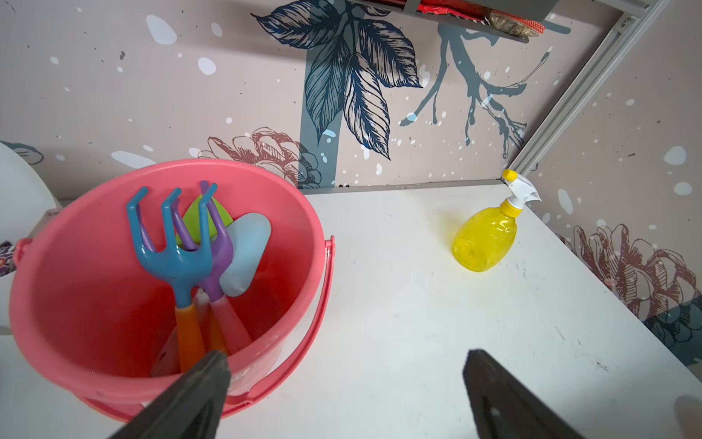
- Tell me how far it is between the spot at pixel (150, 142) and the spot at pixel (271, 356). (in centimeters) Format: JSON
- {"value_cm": 41.9}
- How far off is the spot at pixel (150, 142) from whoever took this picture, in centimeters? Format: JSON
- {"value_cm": 41.9}
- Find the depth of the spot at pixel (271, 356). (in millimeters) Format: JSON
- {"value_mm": 191}
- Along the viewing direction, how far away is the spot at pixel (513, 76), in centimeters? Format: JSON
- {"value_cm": 59.3}
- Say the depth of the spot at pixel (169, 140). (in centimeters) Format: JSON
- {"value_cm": 42.8}
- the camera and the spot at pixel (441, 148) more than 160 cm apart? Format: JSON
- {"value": false}
